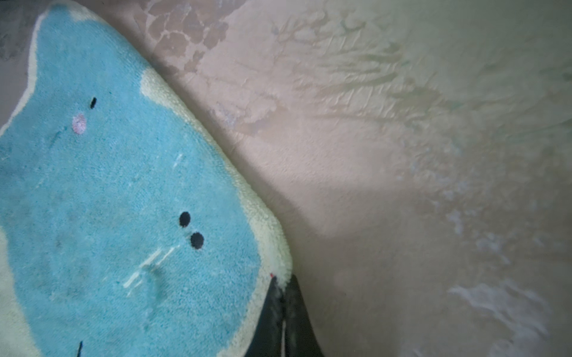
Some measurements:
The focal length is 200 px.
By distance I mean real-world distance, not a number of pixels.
Measured point to point, point 338,128 and point 90,18 are 18.2 cm apart.
Point 292,184 appears at a camera distance of 11.0 cm.
Looking through the camera, point 500,284 is about 8.3 cm away.
Relative to the camera, point 448,125 sits at a depth of 9.5 cm.
The z-distance from the camera to point 502,331 is 8.1 cm.
From the viewpoint of this photo, point 90,18 is 13.8 cm away.
The z-distance from the camera to point 338,128 is 10.7 cm.
Point 448,125 and point 500,284 are 6.6 cm apart.
